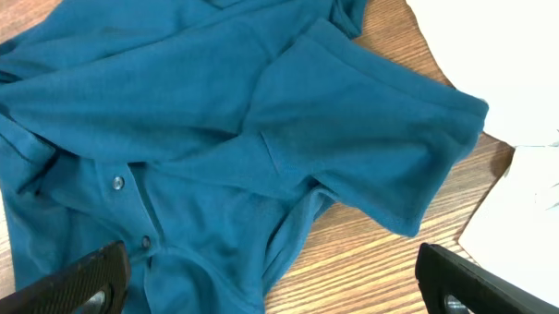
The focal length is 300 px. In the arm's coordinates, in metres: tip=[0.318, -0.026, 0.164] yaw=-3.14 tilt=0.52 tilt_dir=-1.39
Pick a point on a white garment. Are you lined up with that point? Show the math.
White garment: pixel (498, 27)
Going straight down, the gripper lands at: (298, 203)
Error right in the picture: about 0.169 m
Error up in the picture: about 0.150 m
Picture right, in the arm's axes = (cos(yaw), sin(yaw)) = (cos(-3.14), sin(-3.14)) = (-1.000, -0.002)
Picture up, in the arm's axes = (-sin(yaw), cos(yaw)) = (0.002, -1.000)
Move = error right * picture right + error up * picture up = 0.169 * (-1.000, -0.002) + 0.150 * (0.002, -1.000) = (-0.169, -0.150) m
Goal = tip + move = (0.318, -0.026) + (-0.169, -0.150) = (0.149, -0.176) m
Distance to move = sqrt((-0.169)^2 + (-0.150)^2) = 0.226 m
Lined up (within 0.02 m)? 0.226 >= 0.02, so no
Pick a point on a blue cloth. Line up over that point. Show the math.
Blue cloth: pixel (192, 91)
Going straight down, the gripper lands at: (298, 203)
Error right in the picture: about -0.096 m
Error up in the picture: about 0.098 m
Picture right, in the arm's axes = (cos(yaw), sin(yaw)) = (cos(-3.14), sin(-3.14)) = (-1.000, -0.002)
Picture up, in the arm's axes = (-sin(yaw), cos(yaw)) = (0.002, -1.000)
Move = error right * picture right + error up * picture up = -0.096 * (-1.000, -0.002) + 0.098 * (0.002, -1.000) = (0.096, -0.098) m
Goal = tip + move = (0.318, -0.026) + (0.096, -0.098) = (0.414, -0.124) m
Distance to move = sqrt(0.096^2 + (-0.098)^2) = 0.137 m
Already lined up (within 0.02 m)? 0.137 >= 0.02, so no
